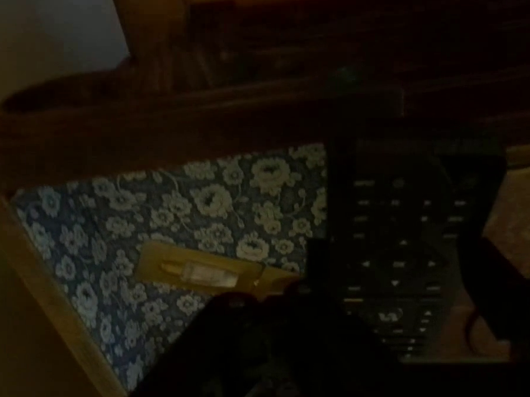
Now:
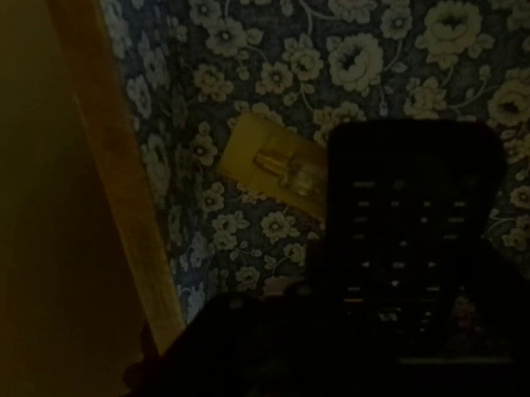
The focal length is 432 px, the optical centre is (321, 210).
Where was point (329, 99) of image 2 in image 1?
[202, 224]
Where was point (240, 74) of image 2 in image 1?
[137, 219]
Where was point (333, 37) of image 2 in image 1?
[194, 189]
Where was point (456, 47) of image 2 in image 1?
[277, 182]
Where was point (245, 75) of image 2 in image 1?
[140, 219]
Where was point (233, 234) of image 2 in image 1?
[159, 314]
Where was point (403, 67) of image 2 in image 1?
[246, 198]
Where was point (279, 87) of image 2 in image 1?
[166, 222]
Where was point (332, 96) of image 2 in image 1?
[203, 222]
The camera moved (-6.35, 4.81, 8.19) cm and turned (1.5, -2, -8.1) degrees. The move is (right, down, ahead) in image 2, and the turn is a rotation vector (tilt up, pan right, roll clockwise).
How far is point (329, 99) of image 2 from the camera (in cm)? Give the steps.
Same point in image 1: (202, 224)
Lens distortion: small
With the camera's turn undone = (202, 224) rotated by (-1.5, 2, 8.1) degrees = (216, 219)
Disparity in y = 219 - 99 = 120 px
Pixels from centre = 219 - 210 = 9 px
Depth = (focal length × move down - pixels from centre × move ahead) / disparity = (432 × 4.81 - 9 × 8.19) / 120 = (2077.92 - 73.71) / 120 = 2004.21 / 120 = 16.7 cm
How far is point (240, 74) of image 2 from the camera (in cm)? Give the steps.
Same point in image 1: (137, 219)
Lens distortion: small
With the camera's turn undone = (137, 219) rotated by (-1.5, 2, 8.1) degrees = (154, 205)
Disparity in y = 205 - 74 = 131 px
Pixels from centre = 205 - 210 = -5 px
Depth = (focal length × move down - pixels from centre × move ahead) / disparity = (432 × 4.81 - (-5) × 8.19) / 131 = (2077.92 - (-40.95)) / 131 = 2118.87 / 131 = 16.2 cm
